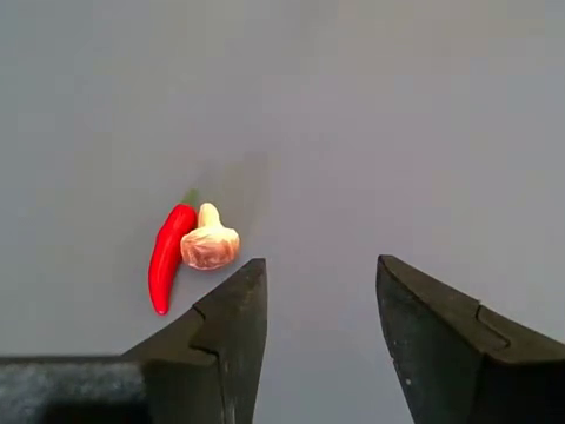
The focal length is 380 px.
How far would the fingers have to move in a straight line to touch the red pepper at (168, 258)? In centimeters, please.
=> 10.0 cm
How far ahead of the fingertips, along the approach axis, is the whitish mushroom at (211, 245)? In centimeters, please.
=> 6.5 cm
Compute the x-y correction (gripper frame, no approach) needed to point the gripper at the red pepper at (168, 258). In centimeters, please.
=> 6.5 cm left and 3.1 cm down
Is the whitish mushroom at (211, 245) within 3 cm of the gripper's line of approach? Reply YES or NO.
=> NO
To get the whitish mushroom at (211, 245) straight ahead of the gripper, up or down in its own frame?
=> down
